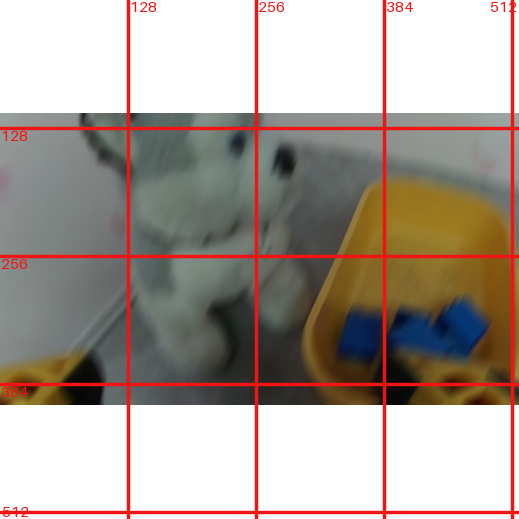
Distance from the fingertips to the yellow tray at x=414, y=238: 0.299 m.
